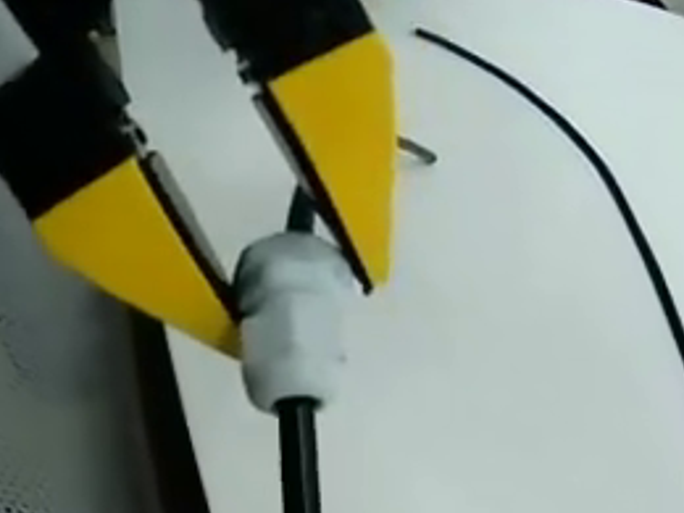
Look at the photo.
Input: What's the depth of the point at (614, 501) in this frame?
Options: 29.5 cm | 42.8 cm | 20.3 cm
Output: 20.3 cm
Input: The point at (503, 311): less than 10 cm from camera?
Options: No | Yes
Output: No
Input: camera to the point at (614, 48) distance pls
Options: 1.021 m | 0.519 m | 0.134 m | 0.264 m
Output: 0.519 m
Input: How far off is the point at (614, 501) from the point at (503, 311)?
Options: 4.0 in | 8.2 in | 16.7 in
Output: 4.0 in
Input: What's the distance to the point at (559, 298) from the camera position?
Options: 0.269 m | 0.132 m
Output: 0.269 m
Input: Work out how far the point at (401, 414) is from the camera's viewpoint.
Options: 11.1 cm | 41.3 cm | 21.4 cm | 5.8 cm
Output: 21.4 cm
